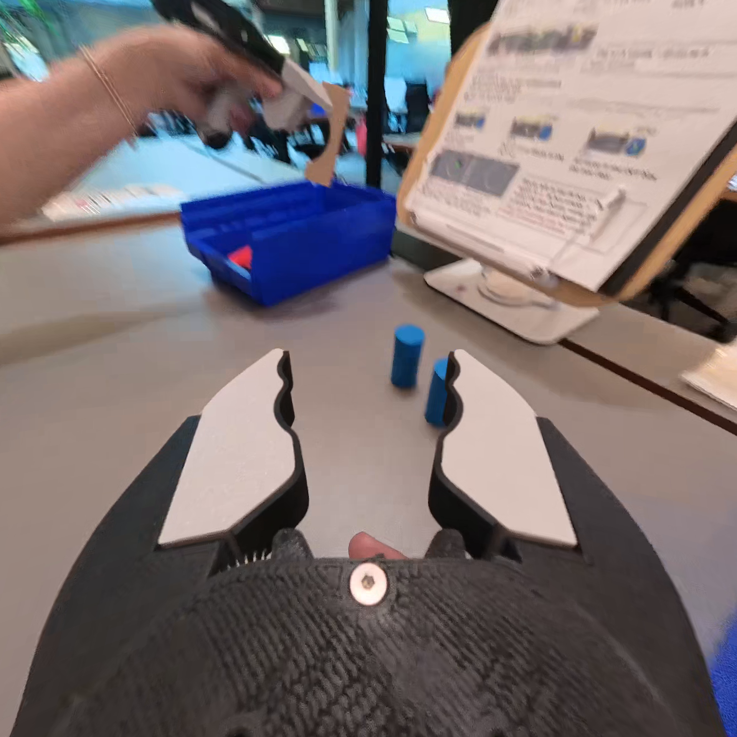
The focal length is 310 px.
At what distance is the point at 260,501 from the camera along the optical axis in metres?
0.066

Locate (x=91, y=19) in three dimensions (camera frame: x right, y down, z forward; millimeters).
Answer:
(-3740, -4716, 4181)

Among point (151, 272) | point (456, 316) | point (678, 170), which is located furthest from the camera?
point (151, 272)

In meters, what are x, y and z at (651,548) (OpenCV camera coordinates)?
(0.054, 0.034, 0.059)

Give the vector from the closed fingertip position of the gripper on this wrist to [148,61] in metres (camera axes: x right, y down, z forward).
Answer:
(-0.204, -0.277, 0.142)

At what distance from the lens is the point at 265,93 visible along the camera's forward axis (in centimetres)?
31.0

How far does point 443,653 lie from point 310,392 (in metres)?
0.290

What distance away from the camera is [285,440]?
0.081 metres

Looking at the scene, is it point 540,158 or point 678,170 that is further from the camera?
point 540,158

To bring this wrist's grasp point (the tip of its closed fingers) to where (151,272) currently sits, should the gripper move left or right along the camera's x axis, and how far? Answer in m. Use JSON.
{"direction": "left", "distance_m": 0.363}

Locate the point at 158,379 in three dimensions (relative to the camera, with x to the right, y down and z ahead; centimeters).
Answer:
(-22.6, 1.2, 33.2)

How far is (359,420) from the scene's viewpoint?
299mm

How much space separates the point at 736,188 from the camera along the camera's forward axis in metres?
1.017

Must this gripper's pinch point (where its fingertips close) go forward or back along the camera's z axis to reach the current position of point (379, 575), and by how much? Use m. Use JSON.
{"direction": "back", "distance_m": 0.093}

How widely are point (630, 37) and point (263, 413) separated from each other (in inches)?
17.41

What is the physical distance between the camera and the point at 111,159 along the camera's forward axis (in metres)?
1.110

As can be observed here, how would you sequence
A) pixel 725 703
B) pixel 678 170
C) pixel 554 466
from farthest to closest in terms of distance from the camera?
pixel 678 170 → pixel 725 703 → pixel 554 466

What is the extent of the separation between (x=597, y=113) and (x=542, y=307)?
22.8 centimetres

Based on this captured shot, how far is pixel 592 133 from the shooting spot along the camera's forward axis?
29.2cm

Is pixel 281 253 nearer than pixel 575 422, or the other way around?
pixel 575 422

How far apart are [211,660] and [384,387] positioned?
0.293 m

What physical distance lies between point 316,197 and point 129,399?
1.663ft

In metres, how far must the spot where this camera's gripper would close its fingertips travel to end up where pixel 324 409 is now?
0.175

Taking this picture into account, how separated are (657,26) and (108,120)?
0.496m

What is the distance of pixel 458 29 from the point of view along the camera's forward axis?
1.475m

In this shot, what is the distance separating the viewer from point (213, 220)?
0.510 meters
